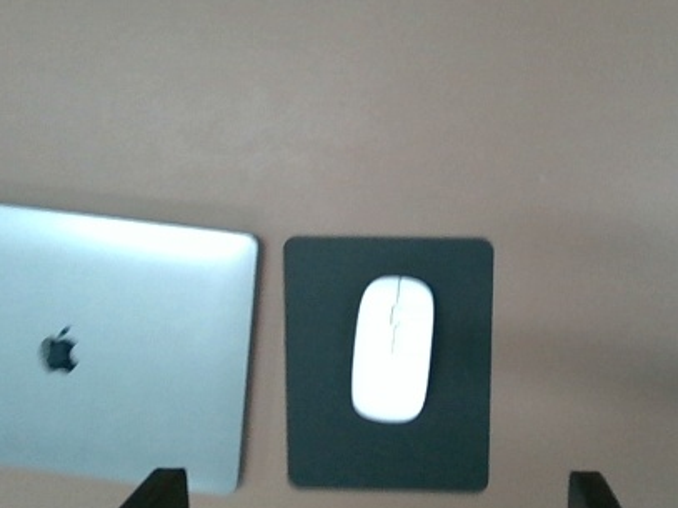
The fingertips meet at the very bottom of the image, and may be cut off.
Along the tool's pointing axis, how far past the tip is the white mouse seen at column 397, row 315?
The white mouse seen at column 397, row 315 lies ahead of the gripper tips, along the gripper axis, by 330 mm.
